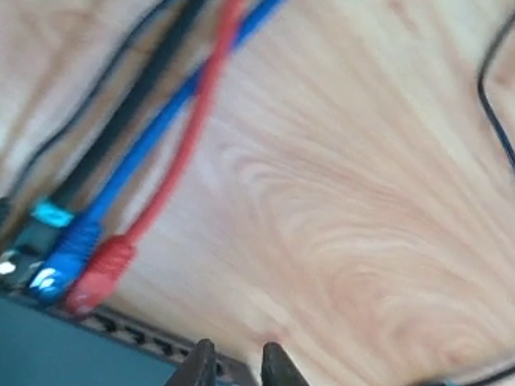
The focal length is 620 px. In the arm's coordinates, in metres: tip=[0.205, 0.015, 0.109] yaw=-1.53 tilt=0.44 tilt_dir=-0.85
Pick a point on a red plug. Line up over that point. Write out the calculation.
Red plug: pixel (96, 284)
Where the gripper would land: (155, 194)
Gap right in the image ~ -0.025 m
Gap up in the image ~ -0.032 m
Image right, in the arm's axes = (cos(yaw), sin(yaw)) = (cos(-1.53), sin(-1.53)) = (0.041, -0.999)
Image up, in the arm's axes = (-sin(yaw), cos(yaw)) = (0.999, 0.041)
Move = gap right * image right + gap up * image up = -0.025 * (0.041, -0.999) + (-0.032) * (0.999, 0.041) = (-0.033, 0.024) m
Target = tip + move = (0.205, 0.015) + (-0.033, 0.024) = (0.172, 0.039) m
Distance to move = sqrt((-0.033)**2 + 0.024**2) = 0.041 m
Lined up already (within 0.02 m)? 0.041 >= 0.02, so no
